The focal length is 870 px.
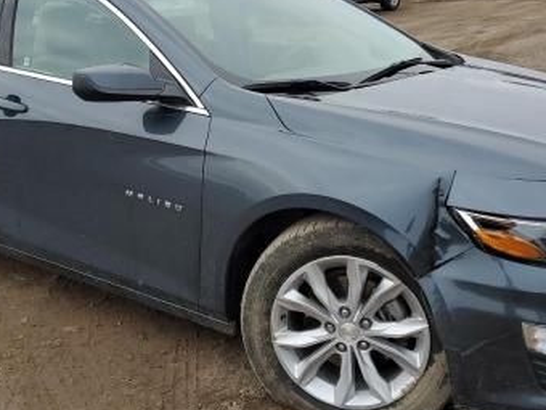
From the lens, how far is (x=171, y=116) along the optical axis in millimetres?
3306

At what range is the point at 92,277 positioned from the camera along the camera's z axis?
3688mm

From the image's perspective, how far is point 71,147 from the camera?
3.57 m

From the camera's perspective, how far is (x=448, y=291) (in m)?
2.71

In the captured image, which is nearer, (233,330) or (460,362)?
(460,362)

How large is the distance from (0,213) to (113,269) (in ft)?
2.44

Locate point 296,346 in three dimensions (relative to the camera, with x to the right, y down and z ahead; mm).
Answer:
(82, 499, 3094)

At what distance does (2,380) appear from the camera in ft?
11.6

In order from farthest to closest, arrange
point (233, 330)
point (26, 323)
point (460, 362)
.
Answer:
point (26, 323), point (233, 330), point (460, 362)

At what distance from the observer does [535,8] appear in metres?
19.0

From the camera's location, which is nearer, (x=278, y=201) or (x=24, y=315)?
(x=278, y=201)

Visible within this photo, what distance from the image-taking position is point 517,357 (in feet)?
8.78

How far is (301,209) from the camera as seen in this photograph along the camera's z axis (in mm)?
3012

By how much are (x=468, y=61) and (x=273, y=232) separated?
1634mm

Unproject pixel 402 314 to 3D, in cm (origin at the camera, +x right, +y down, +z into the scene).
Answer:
(43, 36, 292)

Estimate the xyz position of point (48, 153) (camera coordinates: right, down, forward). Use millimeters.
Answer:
(-949, -218, 3661)

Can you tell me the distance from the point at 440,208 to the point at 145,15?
154 centimetres

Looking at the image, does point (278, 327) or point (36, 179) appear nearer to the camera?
point (278, 327)

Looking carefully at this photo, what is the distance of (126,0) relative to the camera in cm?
359

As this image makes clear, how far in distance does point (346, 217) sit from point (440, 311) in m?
0.43

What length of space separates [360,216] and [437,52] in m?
1.75

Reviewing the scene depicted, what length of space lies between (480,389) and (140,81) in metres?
1.62

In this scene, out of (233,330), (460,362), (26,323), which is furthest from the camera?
(26,323)
